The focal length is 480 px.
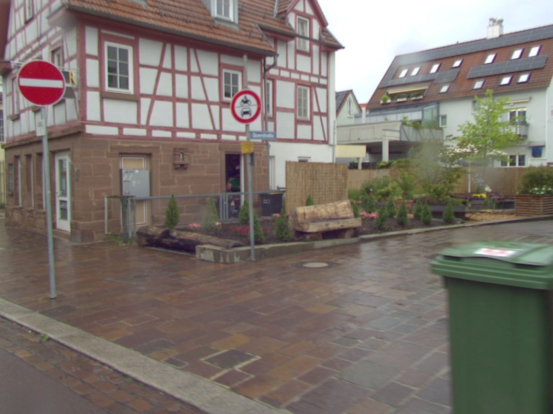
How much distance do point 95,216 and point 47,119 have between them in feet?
12.2

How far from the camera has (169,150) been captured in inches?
528

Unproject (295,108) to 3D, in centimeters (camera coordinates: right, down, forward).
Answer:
(30, -159, 800)

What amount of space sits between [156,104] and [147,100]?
1.04 ft

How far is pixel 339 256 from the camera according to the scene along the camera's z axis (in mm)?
9995

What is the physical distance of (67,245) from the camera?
1174 cm

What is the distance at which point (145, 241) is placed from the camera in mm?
10777

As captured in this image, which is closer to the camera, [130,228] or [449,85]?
[130,228]

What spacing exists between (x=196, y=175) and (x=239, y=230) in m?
3.60

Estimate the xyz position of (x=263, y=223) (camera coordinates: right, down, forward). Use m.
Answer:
(-0.36, 0.44, 13.15)

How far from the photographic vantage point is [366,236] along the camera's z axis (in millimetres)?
10693

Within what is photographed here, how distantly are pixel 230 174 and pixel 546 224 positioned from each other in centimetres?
977

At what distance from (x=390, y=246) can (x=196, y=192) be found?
6.37m

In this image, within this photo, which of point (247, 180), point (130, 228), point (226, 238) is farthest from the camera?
point (247, 180)

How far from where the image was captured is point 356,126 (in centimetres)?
4160

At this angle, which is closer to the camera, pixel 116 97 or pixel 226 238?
pixel 226 238

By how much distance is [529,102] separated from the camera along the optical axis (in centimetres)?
3917

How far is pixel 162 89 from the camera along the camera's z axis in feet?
43.4

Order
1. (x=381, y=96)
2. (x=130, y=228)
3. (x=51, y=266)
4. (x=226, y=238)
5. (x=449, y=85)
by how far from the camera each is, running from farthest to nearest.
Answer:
(x=381, y=96)
(x=449, y=85)
(x=51, y=266)
(x=130, y=228)
(x=226, y=238)

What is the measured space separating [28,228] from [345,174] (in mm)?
10856

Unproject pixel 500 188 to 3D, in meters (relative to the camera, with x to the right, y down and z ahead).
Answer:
(13.36, -1.13, 29.63)

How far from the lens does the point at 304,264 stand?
370 inches

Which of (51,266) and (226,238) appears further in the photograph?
(51,266)
